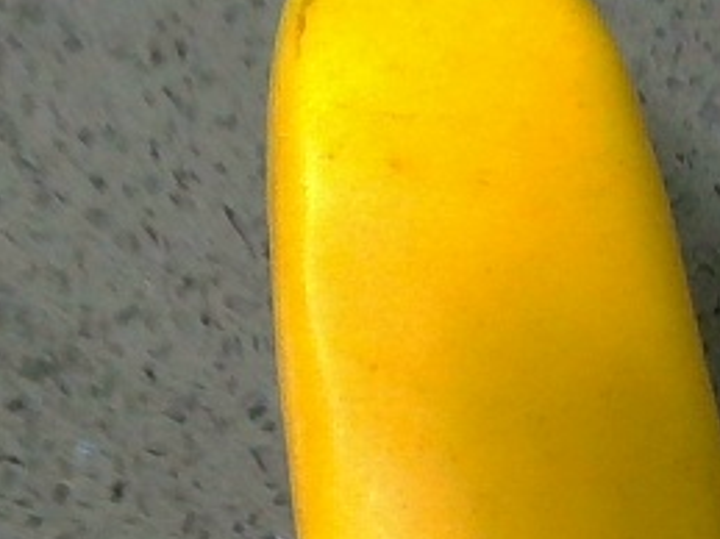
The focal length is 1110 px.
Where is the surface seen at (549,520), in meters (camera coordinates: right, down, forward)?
(0.012, 0.016, 0.071)

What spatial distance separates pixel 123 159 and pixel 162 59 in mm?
17

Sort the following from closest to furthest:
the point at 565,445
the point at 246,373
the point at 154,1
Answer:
the point at 565,445
the point at 246,373
the point at 154,1

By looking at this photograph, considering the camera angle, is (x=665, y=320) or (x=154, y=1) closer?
(x=665, y=320)

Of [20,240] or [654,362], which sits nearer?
[654,362]

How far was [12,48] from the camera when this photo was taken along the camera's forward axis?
17.0 centimetres

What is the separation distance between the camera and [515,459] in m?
0.072

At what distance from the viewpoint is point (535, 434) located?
0.073 meters

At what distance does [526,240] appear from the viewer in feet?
0.253

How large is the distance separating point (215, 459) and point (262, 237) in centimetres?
3.2

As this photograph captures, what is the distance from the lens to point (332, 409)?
0.076m

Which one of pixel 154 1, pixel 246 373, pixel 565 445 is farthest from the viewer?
pixel 154 1

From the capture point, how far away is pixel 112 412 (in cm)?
14.6

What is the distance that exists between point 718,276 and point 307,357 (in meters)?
0.087

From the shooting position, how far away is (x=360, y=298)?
3.05 inches

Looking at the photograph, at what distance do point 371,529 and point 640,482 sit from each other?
0.060ft

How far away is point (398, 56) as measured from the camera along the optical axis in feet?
0.274

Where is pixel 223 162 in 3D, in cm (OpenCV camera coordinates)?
(-1.9, -1.5, 15.9)

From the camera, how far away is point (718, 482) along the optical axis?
77mm

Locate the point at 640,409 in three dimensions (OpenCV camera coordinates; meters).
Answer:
(0.019, 0.010, 0.075)
